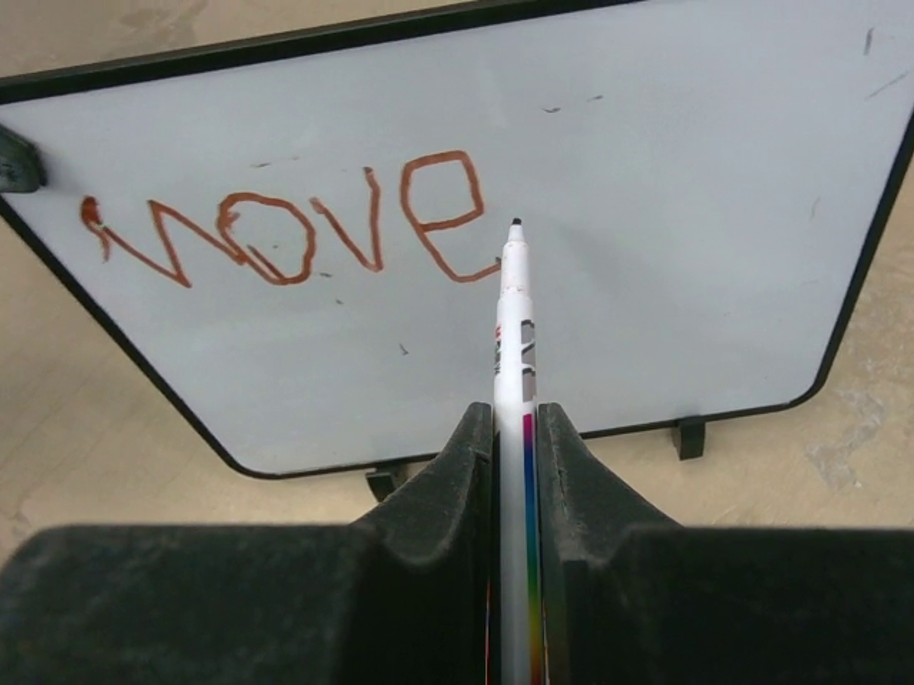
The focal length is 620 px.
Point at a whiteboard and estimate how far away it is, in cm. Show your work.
Location: (679, 200)
Edges: (69, 285), (901, 173)
Size in pixels = sqrt((901 - 69)**2 + (285 - 173)**2) = 840 px
Real size ~ 29.9 cm
Depth = focal length * real size / size in pixels = 620 * 29.9 / 840 = 22.1 cm
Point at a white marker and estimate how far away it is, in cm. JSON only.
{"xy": [516, 321], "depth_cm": 15.6}
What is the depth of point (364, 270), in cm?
22.7
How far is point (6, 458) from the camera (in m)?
0.34
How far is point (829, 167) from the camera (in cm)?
21.2
